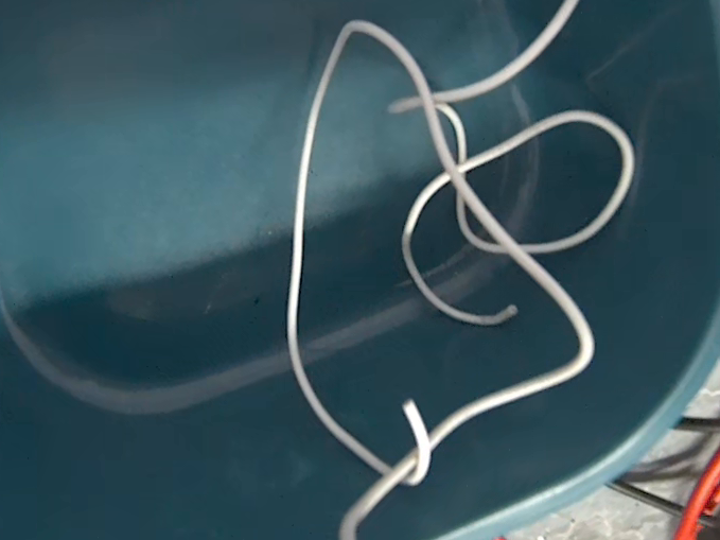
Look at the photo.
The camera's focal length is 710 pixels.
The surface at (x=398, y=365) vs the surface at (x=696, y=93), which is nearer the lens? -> surface at (x=696, y=93)
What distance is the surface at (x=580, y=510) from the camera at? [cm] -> 23.0
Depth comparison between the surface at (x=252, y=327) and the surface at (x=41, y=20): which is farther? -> surface at (x=252, y=327)
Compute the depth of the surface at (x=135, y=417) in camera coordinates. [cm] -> 17.8
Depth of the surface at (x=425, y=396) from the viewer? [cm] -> 16.7
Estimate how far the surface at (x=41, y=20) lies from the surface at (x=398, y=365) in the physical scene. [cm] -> 11.1
